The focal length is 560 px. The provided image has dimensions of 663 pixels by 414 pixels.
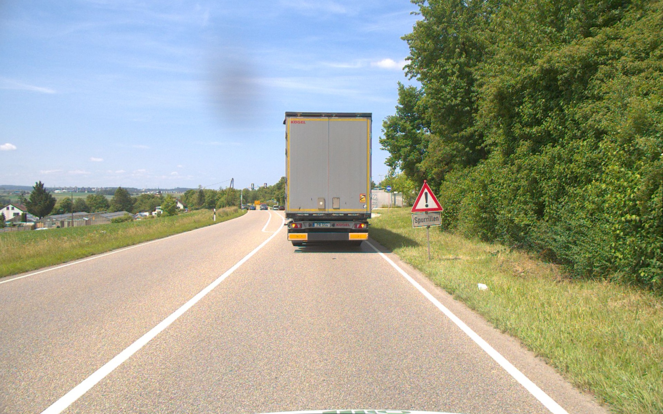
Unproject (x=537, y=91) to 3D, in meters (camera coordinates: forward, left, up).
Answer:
(14.15, -5.08, 2.72)

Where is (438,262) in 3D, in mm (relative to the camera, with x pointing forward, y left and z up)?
(12881, -2354, -1295)

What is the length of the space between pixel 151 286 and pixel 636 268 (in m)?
8.28

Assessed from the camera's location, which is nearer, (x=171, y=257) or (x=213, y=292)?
(x=213, y=292)

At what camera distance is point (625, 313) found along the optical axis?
23.4ft

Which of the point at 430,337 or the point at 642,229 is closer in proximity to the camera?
the point at 430,337

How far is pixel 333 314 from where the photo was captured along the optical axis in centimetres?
747

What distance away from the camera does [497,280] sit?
9923 millimetres

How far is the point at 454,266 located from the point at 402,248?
14.8ft

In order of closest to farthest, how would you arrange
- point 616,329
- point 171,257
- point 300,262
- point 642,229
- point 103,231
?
point 616,329 < point 642,229 < point 300,262 < point 171,257 < point 103,231

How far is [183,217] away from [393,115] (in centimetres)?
1815

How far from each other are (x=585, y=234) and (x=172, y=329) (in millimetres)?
7942

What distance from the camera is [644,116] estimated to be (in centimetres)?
883

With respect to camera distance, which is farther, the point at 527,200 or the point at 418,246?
the point at 418,246

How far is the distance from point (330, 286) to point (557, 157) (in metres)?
6.51

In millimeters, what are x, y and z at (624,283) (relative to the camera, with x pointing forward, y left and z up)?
(9516, -4900, -1298)

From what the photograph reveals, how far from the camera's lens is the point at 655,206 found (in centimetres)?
858

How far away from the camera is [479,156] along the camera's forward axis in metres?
25.3

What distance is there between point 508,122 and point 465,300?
8.64 m

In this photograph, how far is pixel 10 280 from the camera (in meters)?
11.9

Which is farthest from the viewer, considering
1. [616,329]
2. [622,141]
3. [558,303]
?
[622,141]

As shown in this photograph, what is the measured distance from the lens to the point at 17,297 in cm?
936

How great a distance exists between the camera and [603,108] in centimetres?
1060
